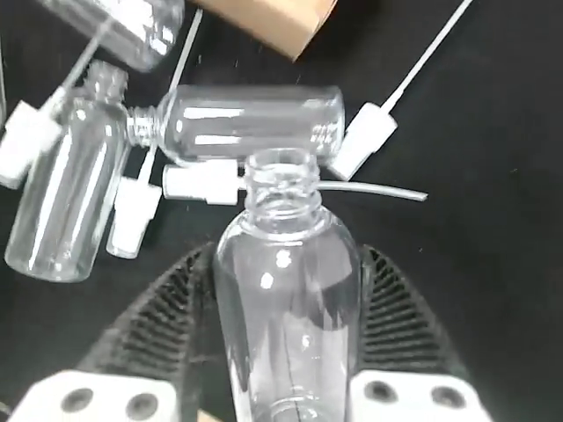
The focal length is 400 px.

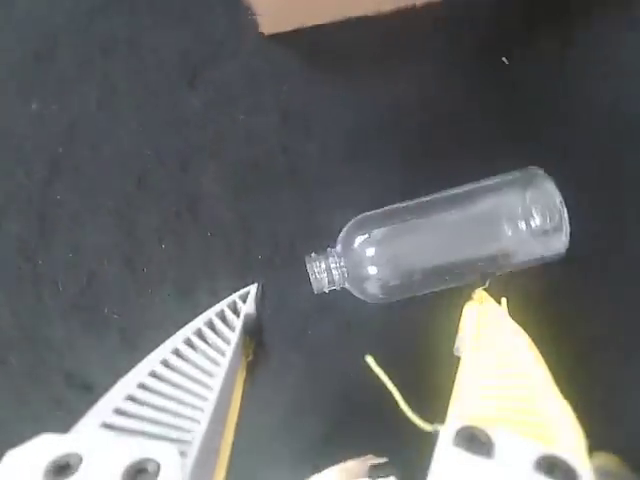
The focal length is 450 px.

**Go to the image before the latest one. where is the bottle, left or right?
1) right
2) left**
2

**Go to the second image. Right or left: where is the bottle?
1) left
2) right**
2

